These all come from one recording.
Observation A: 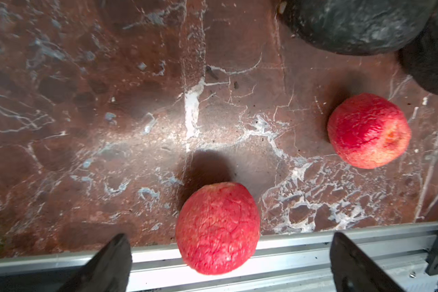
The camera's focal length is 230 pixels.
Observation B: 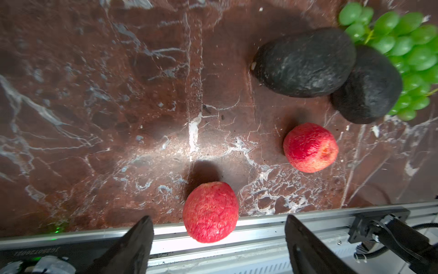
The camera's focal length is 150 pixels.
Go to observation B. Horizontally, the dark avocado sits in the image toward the right.
